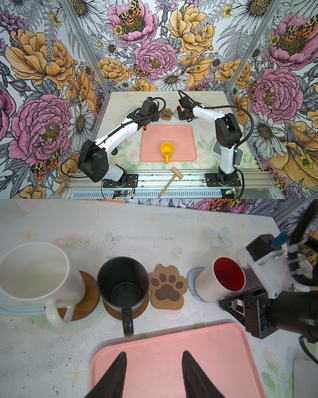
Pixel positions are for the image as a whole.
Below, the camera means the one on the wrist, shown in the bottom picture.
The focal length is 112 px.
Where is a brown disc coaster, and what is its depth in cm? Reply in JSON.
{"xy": [89, 295], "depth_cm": 24.8}
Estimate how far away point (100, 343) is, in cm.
23.7
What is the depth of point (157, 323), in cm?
27.3
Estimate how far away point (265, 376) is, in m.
0.29
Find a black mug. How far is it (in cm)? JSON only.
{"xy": [122, 283], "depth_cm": 26.2}
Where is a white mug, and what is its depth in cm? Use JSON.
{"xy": [32, 273], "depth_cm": 17.7}
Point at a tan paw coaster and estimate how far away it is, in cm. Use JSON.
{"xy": [167, 288], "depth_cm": 29.7}
